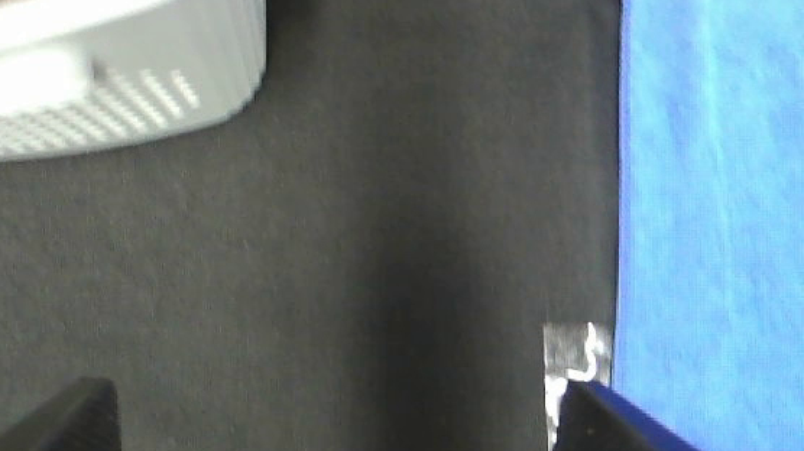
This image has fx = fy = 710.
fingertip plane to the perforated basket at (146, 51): 6.5 in
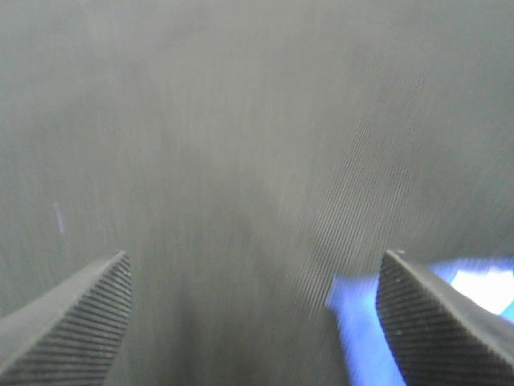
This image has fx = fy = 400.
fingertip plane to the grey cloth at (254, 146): 8.6 in
